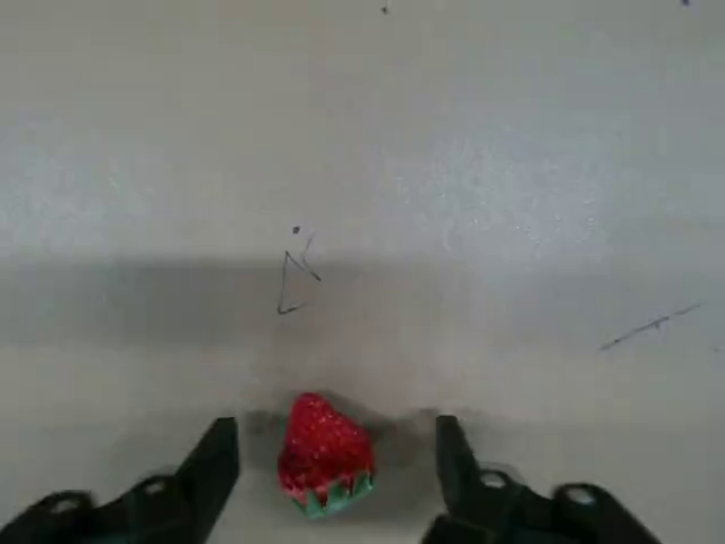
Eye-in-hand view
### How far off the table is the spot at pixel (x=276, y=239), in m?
It's 0.000 meters up.

